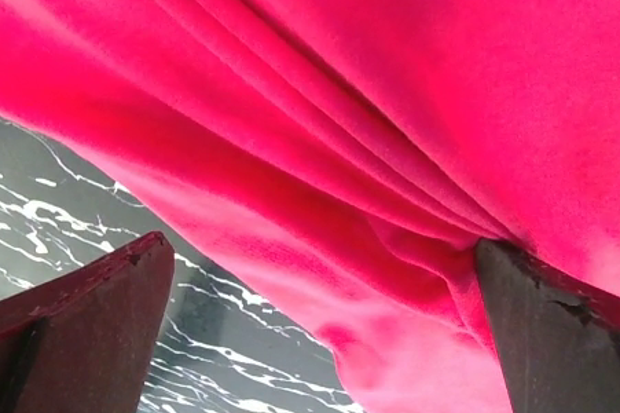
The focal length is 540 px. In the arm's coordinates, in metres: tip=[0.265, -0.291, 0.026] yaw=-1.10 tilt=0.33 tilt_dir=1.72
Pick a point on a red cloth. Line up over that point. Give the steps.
Red cloth: pixel (355, 58)
Where the gripper would land: (325, 246)
Offset right in the picture: about 0.004 m
Offset up in the picture: about 0.057 m
Picture right, in the arm's axes = (cos(yaw), sin(yaw)) = (cos(-1.10), sin(-1.10)) = (0.454, -0.891)
Picture up, in the arm's axes = (-sin(yaw), cos(yaw)) = (0.891, 0.454)
Move = offset right * picture right + offset up * picture up = 0.004 * (0.454, -0.891) + 0.057 * (0.891, 0.454) = (0.053, 0.022) m
Goal = tip + move = (0.265, -0.291) + (0.053, 0.022) = (0.318, -0.269) m
Length of the move = sqrt(0.053^2 + 0.022^2) = 0.057 m
Lined up before the move (within 0.02 m)? 0.057 >= 0.02, so no
